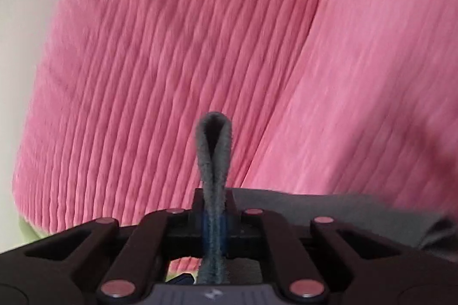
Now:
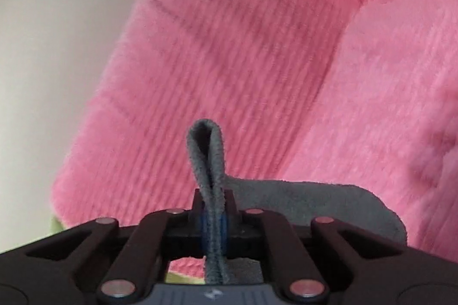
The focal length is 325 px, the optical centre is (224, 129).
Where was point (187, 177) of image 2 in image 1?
[145, 160]
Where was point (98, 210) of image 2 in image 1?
[52, 203]
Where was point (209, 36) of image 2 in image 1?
out of view
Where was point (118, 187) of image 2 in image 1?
[69, 177]
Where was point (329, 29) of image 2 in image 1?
out of view
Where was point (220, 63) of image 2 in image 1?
[167, 6]
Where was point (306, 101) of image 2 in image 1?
[292, 45]
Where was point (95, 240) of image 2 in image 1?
on the gripper
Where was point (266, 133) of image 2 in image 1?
[239, 93]
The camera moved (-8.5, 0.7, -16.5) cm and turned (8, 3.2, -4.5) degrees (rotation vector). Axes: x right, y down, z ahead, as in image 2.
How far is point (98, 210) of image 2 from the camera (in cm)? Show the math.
Same point in image 1: (52, 203)
Lens distortion: too large to triangulate
Depth by eye ~ 66.4 cm
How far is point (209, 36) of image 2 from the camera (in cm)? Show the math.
Same point in image 1: out of view, so can't triangulate
Depth by eye ~ 61.0 cm
